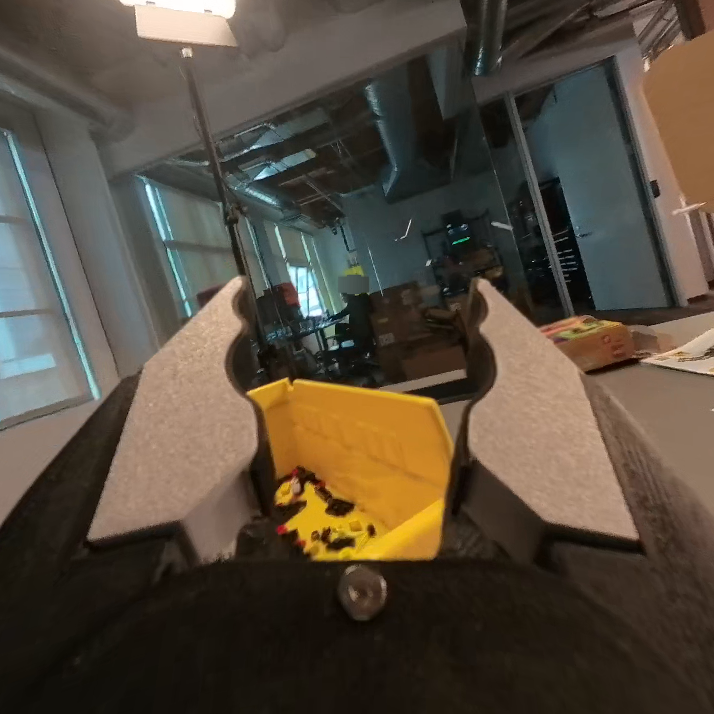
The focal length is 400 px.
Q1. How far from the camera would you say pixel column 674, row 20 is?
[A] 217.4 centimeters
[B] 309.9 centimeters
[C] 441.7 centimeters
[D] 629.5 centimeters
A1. B

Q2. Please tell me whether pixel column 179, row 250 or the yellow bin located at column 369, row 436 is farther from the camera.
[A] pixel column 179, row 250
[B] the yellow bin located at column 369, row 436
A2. A

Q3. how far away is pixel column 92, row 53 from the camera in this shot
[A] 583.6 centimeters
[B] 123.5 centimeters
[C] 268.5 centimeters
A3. C

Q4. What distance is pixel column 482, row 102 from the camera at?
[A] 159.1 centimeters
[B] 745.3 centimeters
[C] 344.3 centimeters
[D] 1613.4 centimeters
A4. C

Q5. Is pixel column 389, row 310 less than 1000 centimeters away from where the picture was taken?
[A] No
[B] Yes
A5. B

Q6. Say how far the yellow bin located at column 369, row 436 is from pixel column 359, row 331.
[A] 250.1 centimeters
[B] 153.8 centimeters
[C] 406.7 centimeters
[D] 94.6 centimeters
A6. C

